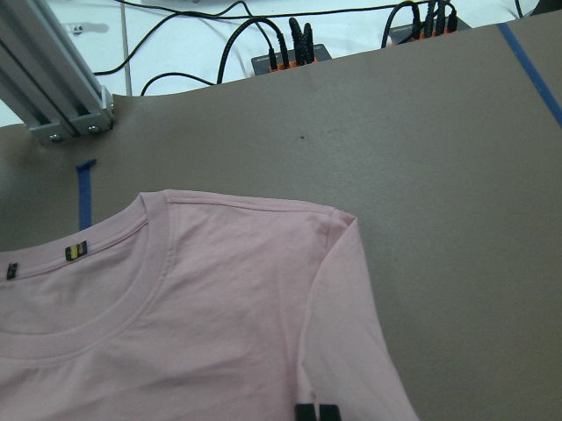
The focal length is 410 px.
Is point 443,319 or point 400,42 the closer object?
point 443,319

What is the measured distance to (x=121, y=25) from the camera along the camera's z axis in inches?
22.45

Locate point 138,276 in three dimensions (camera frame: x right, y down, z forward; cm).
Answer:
(-10.6, 5.0, 29.9)

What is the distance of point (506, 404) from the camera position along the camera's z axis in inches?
9.87

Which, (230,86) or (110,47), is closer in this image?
(230,86)

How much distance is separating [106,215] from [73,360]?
10.9 cm

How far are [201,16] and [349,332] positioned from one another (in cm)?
48.9

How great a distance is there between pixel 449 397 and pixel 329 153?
195 mm

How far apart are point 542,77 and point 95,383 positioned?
0.433 metres

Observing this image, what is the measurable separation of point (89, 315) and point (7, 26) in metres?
0.195

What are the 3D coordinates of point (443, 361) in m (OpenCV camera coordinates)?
(0.105, 0.099, 0.264)

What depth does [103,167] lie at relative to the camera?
1.117 ft

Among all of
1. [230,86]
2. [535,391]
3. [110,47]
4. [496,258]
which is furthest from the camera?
[110,47]

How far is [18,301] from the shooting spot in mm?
295

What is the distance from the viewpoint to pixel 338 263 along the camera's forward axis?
0.292 metres

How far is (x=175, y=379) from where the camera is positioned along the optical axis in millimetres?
268

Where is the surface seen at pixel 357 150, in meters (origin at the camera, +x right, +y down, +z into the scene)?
(0.063, -0.049, 0.336)

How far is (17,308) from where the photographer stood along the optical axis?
293 millimetres

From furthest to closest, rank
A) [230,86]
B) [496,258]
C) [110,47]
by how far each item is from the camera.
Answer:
[110,47] → [230,86] → [496,258]

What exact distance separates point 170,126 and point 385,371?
0.847ft

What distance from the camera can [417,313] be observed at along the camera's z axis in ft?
0.911

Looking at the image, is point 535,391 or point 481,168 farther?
point 481,168

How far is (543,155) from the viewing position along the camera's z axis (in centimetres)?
32.4
